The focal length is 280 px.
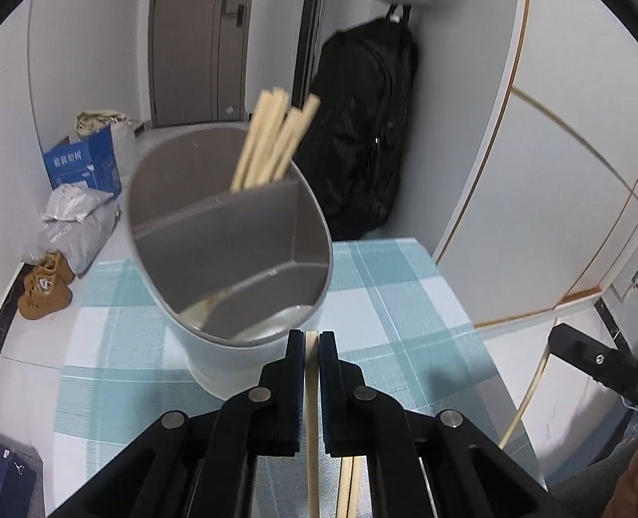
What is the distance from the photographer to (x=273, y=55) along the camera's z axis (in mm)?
1812

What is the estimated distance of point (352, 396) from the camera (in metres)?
0.074

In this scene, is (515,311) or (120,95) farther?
(120,95)

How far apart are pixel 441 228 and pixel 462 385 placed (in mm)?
246

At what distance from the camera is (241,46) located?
169.6cm

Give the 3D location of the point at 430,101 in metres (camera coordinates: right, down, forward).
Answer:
(0.189, -0.266, 0.388)

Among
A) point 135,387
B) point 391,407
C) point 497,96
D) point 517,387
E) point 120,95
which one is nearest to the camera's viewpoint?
point 391,407

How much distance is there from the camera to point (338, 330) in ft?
0.920

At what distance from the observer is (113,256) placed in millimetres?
832

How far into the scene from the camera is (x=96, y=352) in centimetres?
20.4

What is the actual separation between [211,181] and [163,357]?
0.170 meters

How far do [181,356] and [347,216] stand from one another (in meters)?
0.384

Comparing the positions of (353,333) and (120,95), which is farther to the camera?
(120,95)

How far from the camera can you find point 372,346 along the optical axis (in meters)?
0.270

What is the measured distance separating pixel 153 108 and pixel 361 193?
2.332m

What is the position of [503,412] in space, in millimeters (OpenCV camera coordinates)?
(202, 161, 217)

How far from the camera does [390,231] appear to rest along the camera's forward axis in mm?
571

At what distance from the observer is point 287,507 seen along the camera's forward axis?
0.475 ft

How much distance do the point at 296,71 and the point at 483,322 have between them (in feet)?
6.936

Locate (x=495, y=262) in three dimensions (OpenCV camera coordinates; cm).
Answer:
(37.4, 0.3, 50.5)

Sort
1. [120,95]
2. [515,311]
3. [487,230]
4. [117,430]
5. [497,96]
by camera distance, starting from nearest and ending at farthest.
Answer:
[117,430], [497,96], [487,230], [515,311], [120,95]

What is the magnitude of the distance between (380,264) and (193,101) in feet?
7.767

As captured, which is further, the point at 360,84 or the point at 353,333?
the point at 360,84
